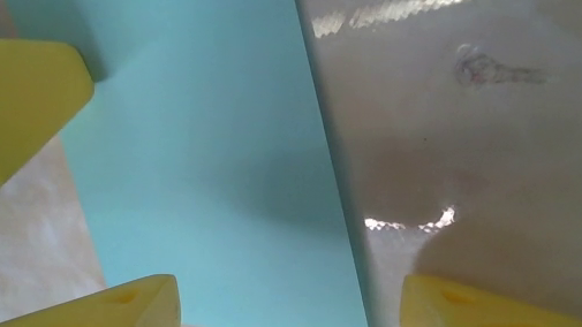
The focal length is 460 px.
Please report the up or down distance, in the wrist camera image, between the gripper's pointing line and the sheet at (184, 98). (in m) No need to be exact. up by 0.03 m
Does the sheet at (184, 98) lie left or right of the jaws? left
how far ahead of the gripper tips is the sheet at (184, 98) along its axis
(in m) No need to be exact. approx. 0.03 m
